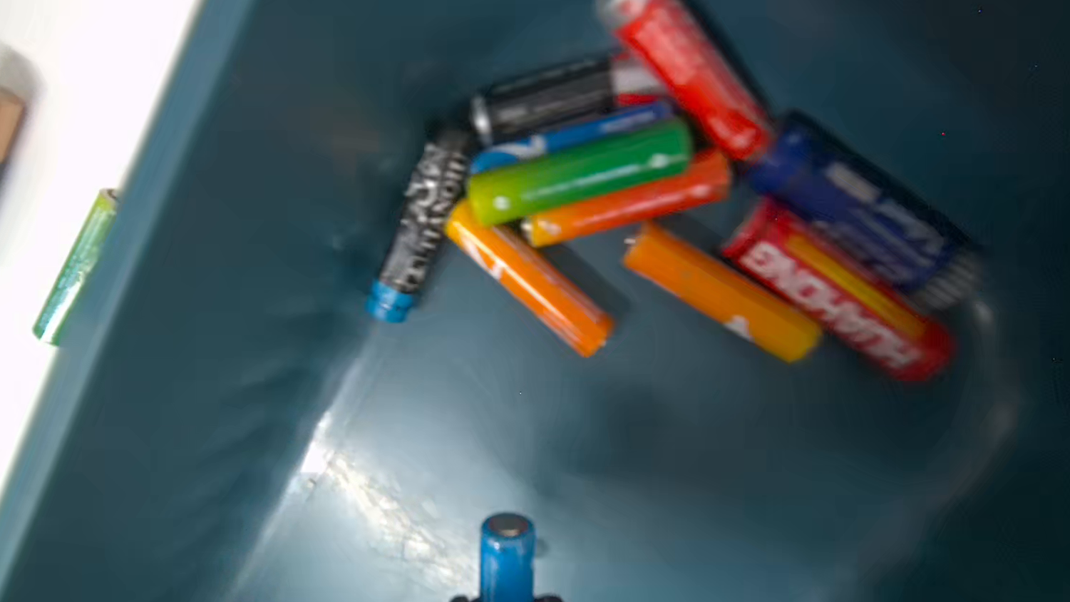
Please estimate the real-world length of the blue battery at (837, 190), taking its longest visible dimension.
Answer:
about 4.9 centimeters
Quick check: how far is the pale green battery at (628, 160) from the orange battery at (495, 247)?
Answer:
about 3.2 centimeters
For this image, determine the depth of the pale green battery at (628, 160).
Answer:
about 9.5 centimeters
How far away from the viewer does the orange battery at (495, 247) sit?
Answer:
about 10.6 centimeters
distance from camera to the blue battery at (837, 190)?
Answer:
about 9.5 centimeters
